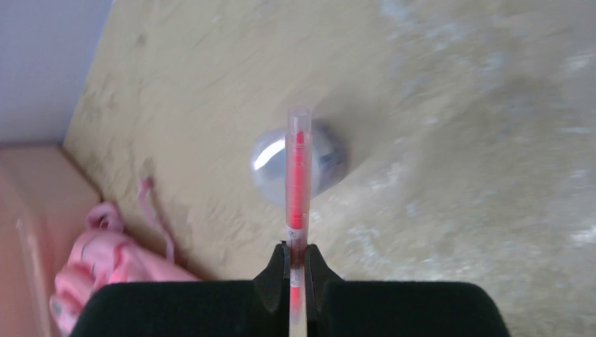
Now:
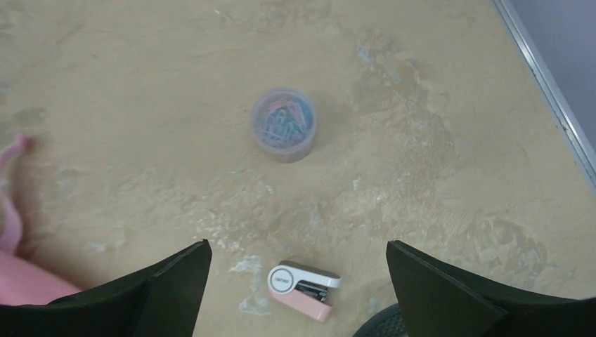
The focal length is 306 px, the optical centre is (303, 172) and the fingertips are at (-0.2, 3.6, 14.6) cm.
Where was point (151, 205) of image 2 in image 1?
[233, 231]
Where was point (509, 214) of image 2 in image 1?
out of view
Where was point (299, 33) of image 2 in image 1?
[298, 10]
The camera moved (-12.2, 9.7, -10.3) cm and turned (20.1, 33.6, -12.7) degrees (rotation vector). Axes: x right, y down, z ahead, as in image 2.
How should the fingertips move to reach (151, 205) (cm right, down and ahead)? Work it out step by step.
In image 1: (233, 231)
Lens distortion: small
With the camera's turn undone = (233, 231) rotated by (-20.1, -33.6, 12.7) degrees = (-103, 363)
Disparity in x = -103 - 151 = -254 px
Pixels from centre = -103 - 303 = -406 px
Depth = (focal length * move right - pixels from centre * move ahead) / disparity = (306 * (-12.2) - (-406) * (-10.3)) / (-254) = (-3733.2 - 4181.8) / (-254) = -7915 / (-254) = 31.2 cm
Right of the camera ~ -15.7 cm
Down from the camera ~ 3.4 cm
From the fingertips = (right, down, depth) - fingertips = (-15.7, 3.4, 31.2) - (-0.2, 3.6, 14.6) = (-15.5, -0.2, 16.6) cm
If I closed now, would that point be between the fingertips? no
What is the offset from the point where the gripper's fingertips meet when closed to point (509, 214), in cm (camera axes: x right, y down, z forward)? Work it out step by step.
In image 1: out of view, so can't triangulate
Estimated depth ~ 30.1 cm
Right of the camera ~ 20.6 cm
Down from the camera ~ 4.2 cm
From the fingertips = (right, down, depth) - fingertips = (20.6, 4.2, 30.1) - (-0.2, 3.6, 14.6) = (20.8, 0.6, 15.5) cm
If I closed now, would that point be between the fingertips? no
